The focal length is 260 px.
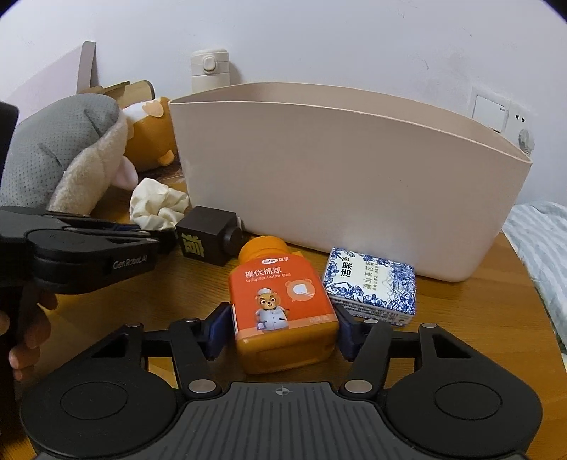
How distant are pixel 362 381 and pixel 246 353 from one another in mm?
59

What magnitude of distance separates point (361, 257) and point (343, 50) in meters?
0.37

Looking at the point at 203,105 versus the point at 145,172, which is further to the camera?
the point at 145,172

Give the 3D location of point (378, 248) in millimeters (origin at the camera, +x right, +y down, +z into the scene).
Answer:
(70, 0, 183)

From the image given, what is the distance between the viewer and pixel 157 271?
7.95 inches

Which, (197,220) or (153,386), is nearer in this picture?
(153,386)

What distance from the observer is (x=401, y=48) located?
307 millimetres

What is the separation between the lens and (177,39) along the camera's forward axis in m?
0.36

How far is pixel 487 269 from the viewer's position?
0.20 m

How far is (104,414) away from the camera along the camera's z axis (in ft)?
0.13

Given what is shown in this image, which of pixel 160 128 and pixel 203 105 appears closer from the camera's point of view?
pixel 203 105

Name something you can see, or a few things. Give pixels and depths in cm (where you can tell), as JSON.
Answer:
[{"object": "orange bottle", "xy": [284, 304], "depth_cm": 11.7}, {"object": "blue-and-white packet", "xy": [370, 285], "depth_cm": 16.3}, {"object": "striped cloth", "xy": [539, 248]}]

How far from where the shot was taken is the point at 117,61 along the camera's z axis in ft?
1.31

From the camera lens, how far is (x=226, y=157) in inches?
7.15

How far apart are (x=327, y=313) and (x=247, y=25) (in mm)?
476

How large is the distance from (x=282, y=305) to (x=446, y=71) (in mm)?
465

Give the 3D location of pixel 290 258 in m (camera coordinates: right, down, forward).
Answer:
(0.005, 0.006, 0.142)

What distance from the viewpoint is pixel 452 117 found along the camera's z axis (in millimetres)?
245
